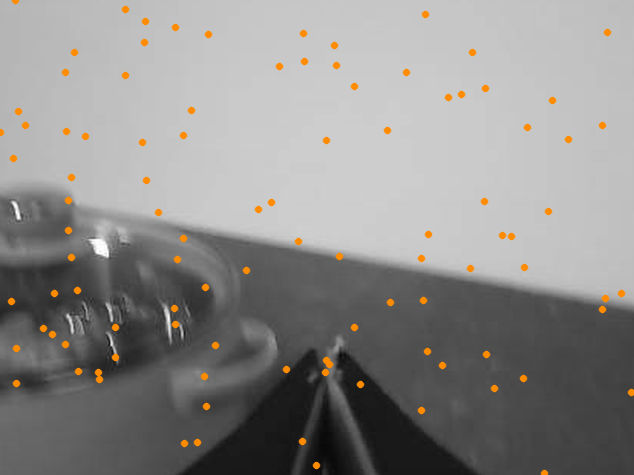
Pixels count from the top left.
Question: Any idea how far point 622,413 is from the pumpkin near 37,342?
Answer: approx. 452 mm

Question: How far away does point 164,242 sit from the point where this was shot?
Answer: approx. 518 mm

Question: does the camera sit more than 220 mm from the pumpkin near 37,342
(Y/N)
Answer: Y

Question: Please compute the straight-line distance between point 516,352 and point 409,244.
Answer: approx. 231 mm

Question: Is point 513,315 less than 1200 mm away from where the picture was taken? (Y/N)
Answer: Y

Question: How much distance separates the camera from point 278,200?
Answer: approx. 892 mm

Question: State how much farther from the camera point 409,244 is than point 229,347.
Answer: approx. 433 mm

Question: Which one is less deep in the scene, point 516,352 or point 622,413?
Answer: point 622,413

